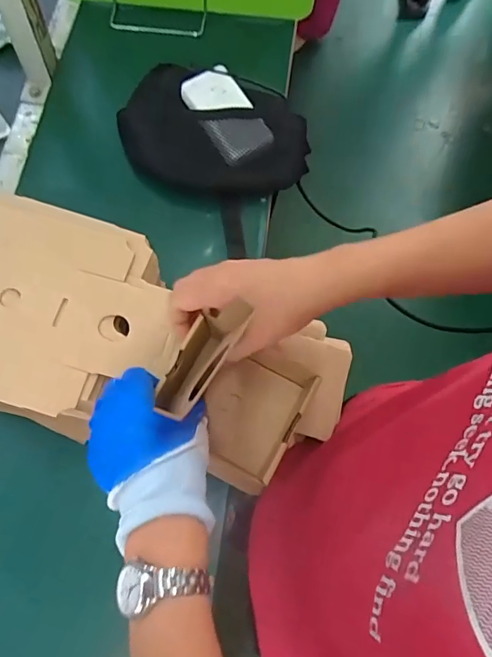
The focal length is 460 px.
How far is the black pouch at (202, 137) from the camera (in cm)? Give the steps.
Edges: (116, 122), (310, 146)
Actual span: about 27.4 cm
Apparent span = sqrt((310 - 116)^2 + (146 - 122)^2) = 195 px
Depth = focal length * actual span / apparent span = 460 * 27.4 / 195 = 64.6 cm
